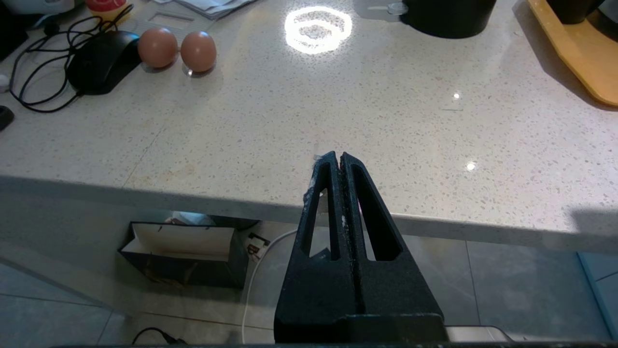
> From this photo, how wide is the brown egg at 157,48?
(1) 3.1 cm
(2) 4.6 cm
2
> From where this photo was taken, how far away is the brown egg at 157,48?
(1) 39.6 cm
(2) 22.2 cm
1
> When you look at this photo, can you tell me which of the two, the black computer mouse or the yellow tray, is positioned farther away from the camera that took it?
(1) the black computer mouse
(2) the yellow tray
2
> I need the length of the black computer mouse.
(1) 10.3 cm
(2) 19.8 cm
1
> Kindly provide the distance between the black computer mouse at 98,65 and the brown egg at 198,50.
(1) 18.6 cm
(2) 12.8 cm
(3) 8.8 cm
2
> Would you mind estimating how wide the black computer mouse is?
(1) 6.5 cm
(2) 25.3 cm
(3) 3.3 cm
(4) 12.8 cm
1
